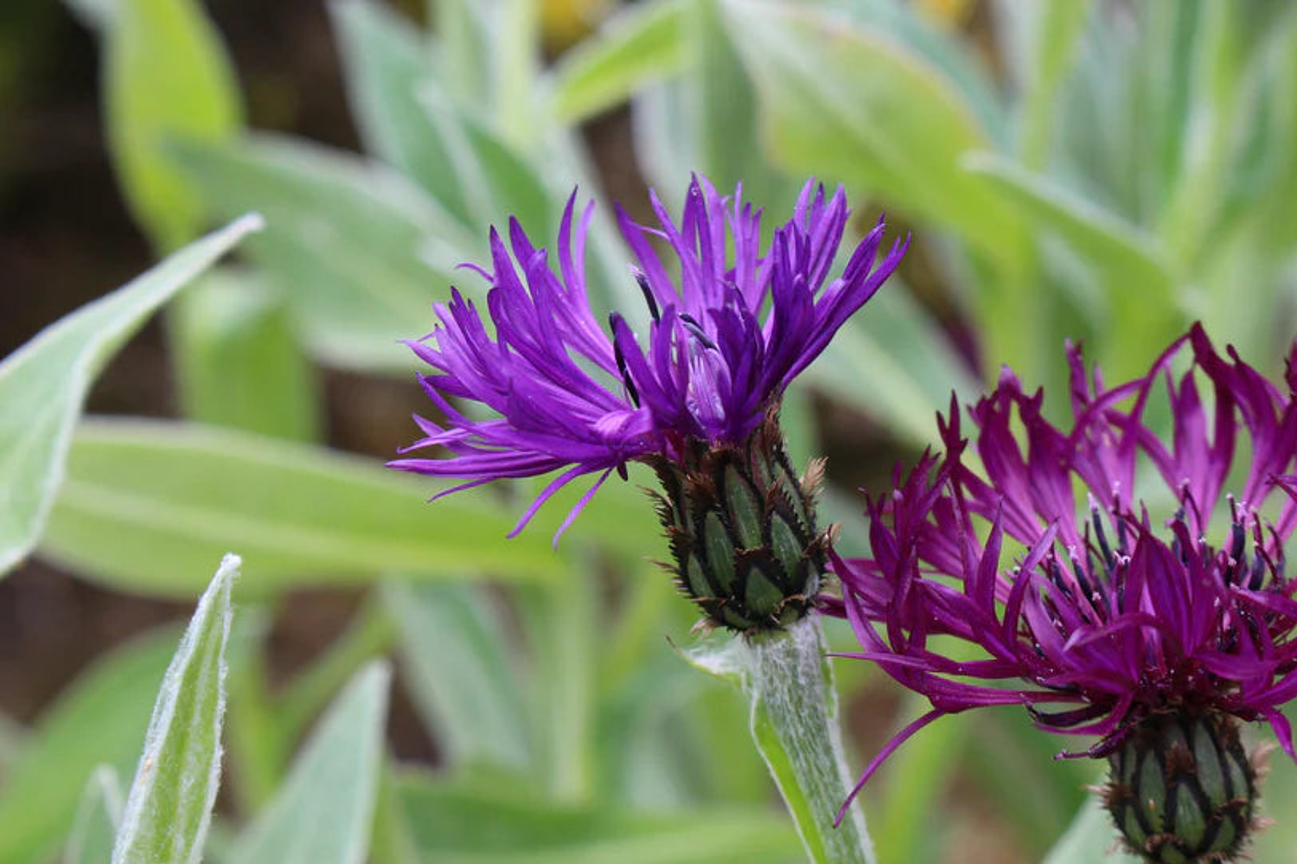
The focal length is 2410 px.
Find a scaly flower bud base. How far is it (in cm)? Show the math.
Position in the image: (743, 531)
Edges: (717, 447), (773, 628)
Size in pixels = sqrt((773 - 717)**2 + (628 - 447)**2) = 189 px
Actual size ~ 1.5 cm
Depth = focal length * actual size / size in pixels = 2410 * 1.5 / 189 = 19.1 cm
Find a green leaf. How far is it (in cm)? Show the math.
Position in the image: (265, 515)
Edges: (64, 494), (555, 553)
Size in pixels = sqrt((555 - 64)**2 + (553 - 494)**2) = 495 px
Actual size ~ 6.2 cm
Depth = focal length * actual size / size in pixels = 2410 * 6.2 / 495 = 30.2 cm
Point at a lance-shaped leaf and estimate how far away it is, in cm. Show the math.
Position in the image: (575, 858)
Edges: (419, 861), (799, 855)
Size in pixels = sqrt((799 - 419)**2 + (861 - 855)**2) = 380 px
Actual size ~ 4.8 cm
Depth = focal length * actual size / size in pixels = 2410 * 4.8 / 380 = 30.4 cm
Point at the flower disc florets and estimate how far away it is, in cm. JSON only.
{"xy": [1150, 553], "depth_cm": 18.6}
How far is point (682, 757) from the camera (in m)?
0.405
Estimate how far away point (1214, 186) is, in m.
0.315
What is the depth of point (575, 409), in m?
0.187
